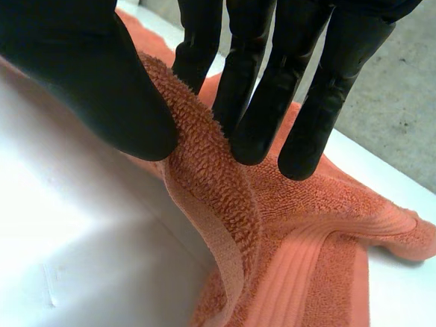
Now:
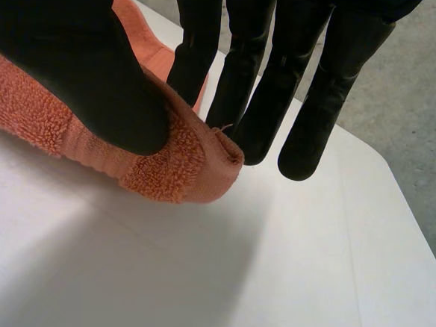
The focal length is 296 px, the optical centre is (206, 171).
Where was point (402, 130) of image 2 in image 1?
out of view
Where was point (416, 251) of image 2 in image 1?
out of view
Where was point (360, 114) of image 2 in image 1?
out of view
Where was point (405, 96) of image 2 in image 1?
out of view
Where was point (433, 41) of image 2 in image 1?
out of view
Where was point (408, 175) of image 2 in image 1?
out of view
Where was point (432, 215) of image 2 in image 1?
out of view
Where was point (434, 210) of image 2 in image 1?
out of view
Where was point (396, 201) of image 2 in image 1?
out of view
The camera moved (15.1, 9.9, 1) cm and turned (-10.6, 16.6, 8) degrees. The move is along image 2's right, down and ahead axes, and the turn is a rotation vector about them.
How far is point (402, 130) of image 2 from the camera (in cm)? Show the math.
In image 1: out of view, so can't triangulate
Estimated depth ≈ 58.3 cm
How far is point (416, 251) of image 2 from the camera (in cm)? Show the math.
In image 1: out of view, so can't triangulate
Estimated depth ≈ 31.7 cm
